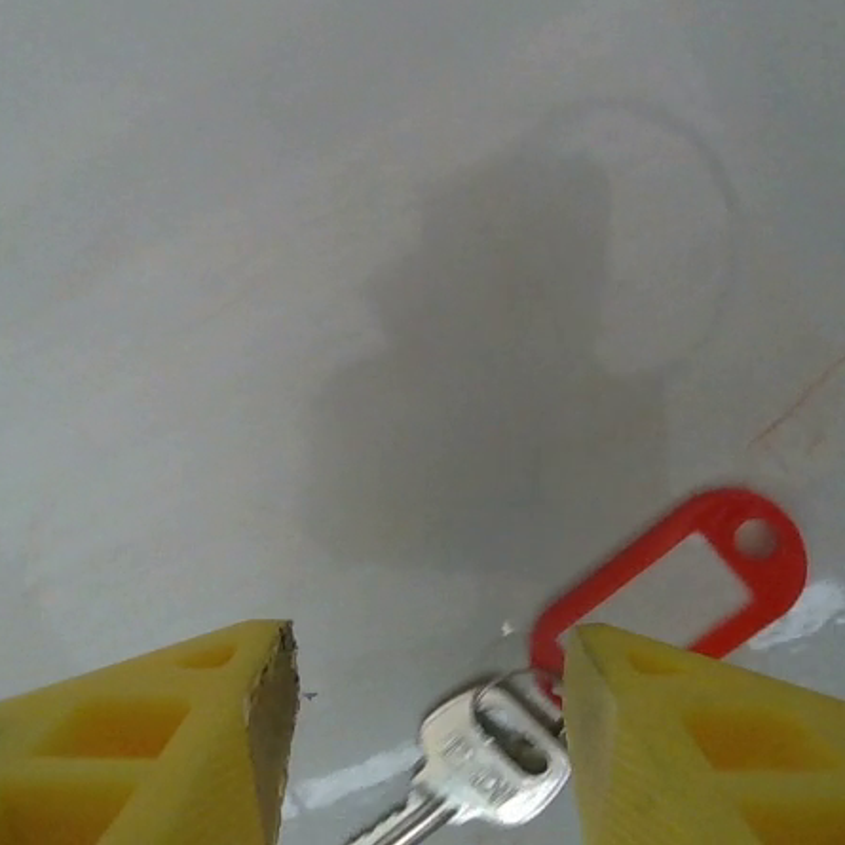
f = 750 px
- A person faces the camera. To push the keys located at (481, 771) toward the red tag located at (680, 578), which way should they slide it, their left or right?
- left
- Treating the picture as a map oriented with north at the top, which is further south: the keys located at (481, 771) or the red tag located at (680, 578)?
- the keys
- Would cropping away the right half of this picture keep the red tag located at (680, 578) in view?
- no
